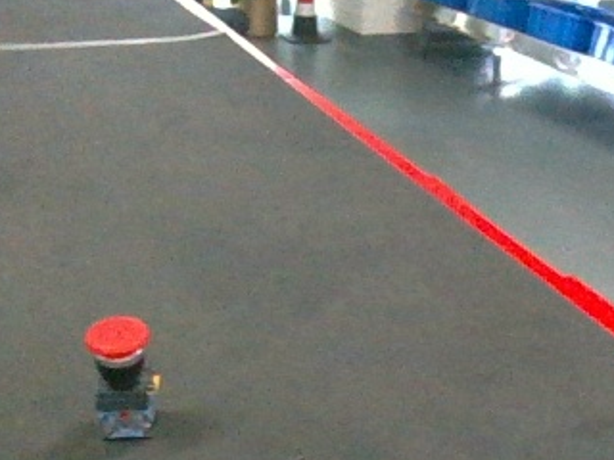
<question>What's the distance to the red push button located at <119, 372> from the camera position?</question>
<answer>Approximately 19.7 inches.</answer>
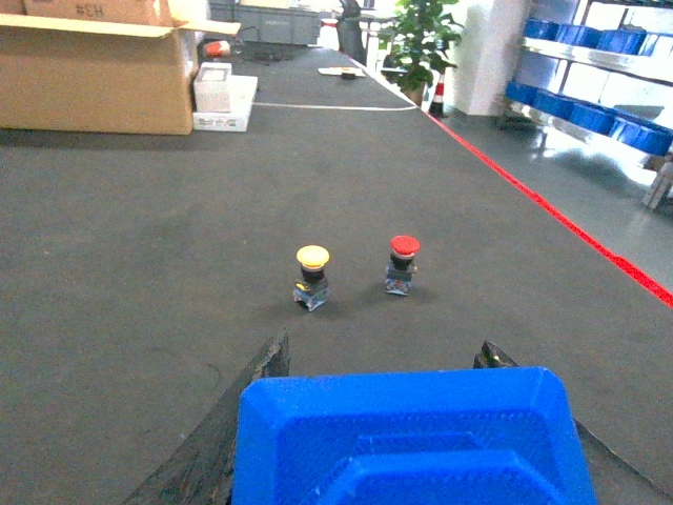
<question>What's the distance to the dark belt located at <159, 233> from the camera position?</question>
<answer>Approximately 27.4 inches.</answer>
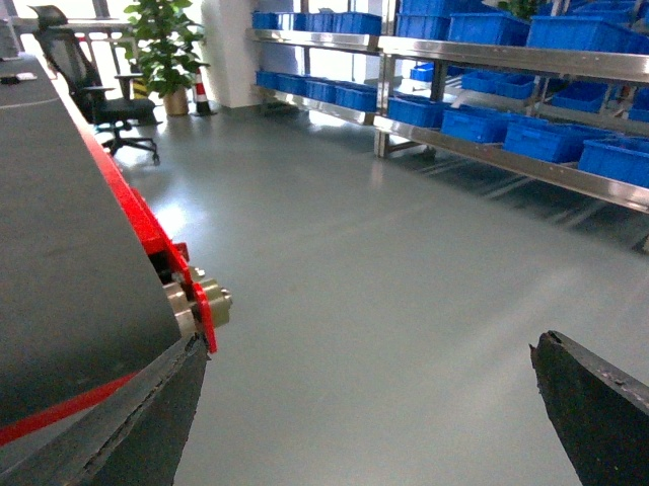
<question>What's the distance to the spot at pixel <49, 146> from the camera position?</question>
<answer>Approximately 38.4 inches.</answer>
